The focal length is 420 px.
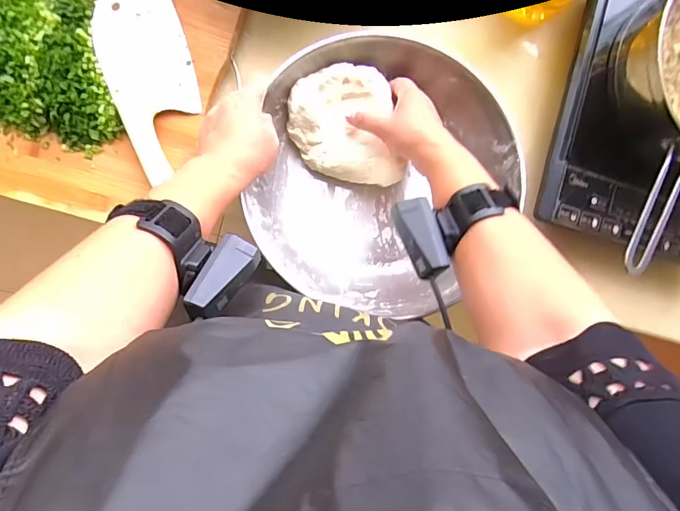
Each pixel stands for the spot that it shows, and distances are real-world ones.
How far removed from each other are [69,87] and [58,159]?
0.080 metres

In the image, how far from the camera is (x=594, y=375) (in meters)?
0.241

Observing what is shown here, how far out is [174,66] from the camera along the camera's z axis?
18.57 inches

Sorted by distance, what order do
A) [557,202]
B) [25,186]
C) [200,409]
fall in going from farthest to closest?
[557,202], [25,186], [200,409]

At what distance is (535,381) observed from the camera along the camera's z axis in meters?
0.195

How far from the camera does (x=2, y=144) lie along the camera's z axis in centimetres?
45.1

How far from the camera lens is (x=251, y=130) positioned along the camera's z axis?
1.293ft

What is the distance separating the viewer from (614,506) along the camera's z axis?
0.141m

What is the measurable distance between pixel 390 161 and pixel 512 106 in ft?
0.753

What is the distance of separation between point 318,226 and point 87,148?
0.269 metres

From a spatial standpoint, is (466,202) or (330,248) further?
(330,248)

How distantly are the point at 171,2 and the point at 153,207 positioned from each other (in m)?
0.310

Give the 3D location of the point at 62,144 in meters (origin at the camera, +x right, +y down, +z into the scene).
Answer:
(-0.302, -0.121, 0.457)

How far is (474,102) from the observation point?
49.3 cm

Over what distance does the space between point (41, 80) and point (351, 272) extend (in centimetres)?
38.0

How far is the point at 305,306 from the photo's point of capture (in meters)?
0.359

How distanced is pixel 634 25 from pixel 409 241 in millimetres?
425

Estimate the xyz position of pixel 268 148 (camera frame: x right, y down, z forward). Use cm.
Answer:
(-6.9, -10.3, 40.3)

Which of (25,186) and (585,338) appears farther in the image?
(25,186)

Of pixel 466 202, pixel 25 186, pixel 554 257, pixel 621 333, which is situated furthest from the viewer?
pixel 25 186

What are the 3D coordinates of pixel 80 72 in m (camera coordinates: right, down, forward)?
(-0.267, -0.188, 0.432)

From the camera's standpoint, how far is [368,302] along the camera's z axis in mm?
474

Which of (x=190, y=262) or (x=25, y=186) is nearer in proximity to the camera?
(x=190, y=262)
